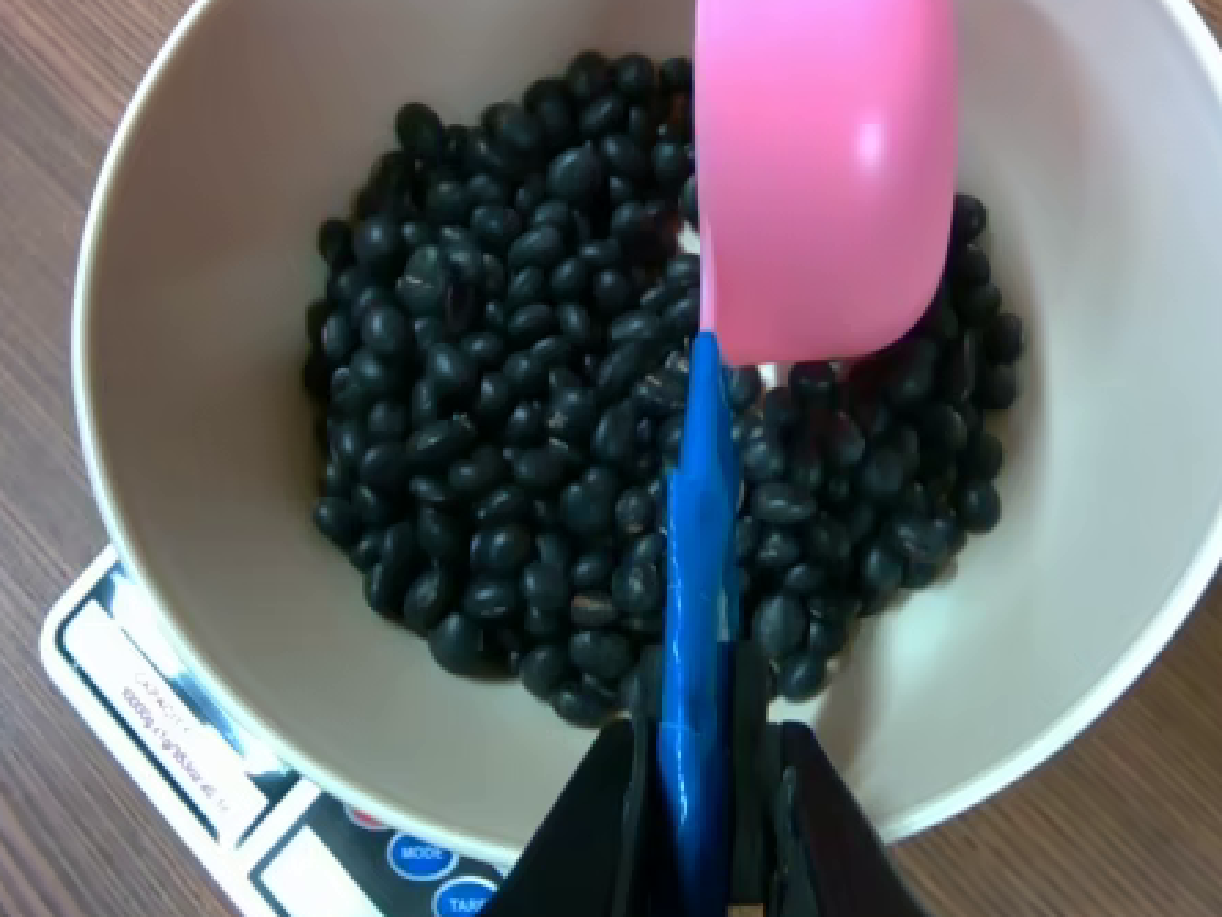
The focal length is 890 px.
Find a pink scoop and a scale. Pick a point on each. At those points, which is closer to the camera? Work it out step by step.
Pink scoop: at (827, 102), depth ≈ 11.0 cm
Scale: at (322, 871), depth ≈ 18.6 cm
Compare the depths: 11.0 < 18.6
Closer: pink scoop
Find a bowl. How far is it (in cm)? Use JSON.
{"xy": [1116, 171], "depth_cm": 14.5}
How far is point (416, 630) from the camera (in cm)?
15.2
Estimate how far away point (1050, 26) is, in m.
0.145
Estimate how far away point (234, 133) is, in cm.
14.9
